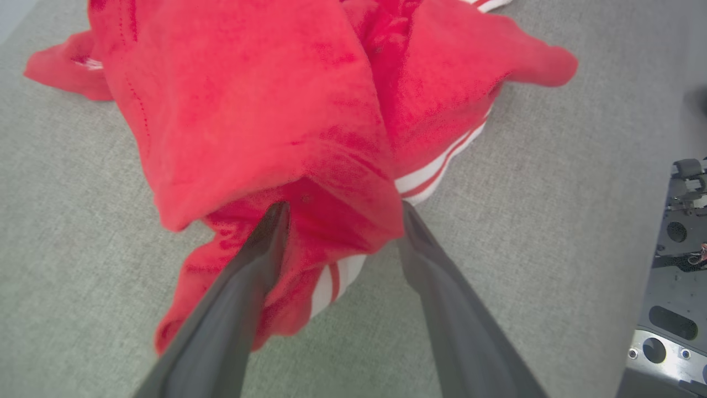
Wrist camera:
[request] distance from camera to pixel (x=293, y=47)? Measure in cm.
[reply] 9.2
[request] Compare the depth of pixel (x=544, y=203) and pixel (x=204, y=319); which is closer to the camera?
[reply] pixel (x=204, y=319)
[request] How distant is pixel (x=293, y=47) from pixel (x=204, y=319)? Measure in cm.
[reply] 8.6
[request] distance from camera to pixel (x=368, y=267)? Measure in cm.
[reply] 12.3
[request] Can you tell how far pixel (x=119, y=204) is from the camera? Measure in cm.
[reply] 13.4
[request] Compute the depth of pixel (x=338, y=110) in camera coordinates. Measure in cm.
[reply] 8.3
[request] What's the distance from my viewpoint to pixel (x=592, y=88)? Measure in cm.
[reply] 14.3
